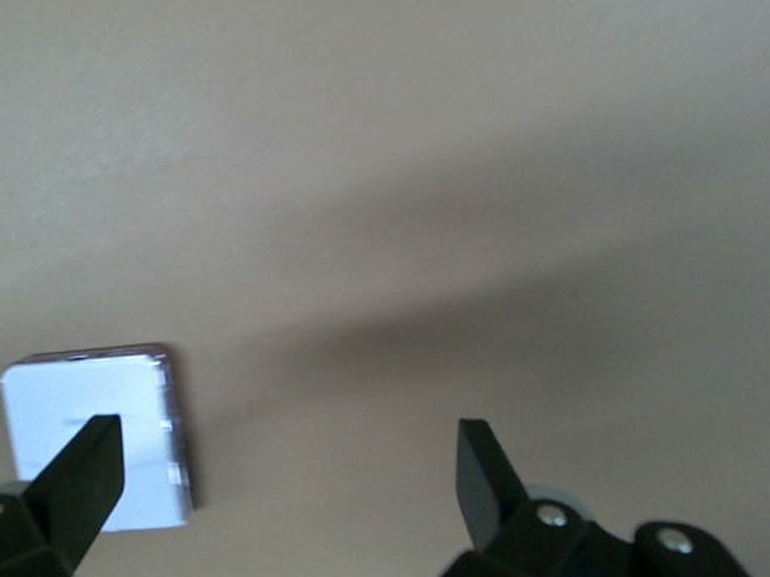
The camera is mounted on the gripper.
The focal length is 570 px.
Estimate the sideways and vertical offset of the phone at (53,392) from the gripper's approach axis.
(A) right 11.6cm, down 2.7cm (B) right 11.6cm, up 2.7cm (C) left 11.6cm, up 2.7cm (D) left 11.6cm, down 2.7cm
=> D
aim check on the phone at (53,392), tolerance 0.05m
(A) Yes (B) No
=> B
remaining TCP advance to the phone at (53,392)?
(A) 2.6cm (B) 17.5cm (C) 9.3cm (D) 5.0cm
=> C
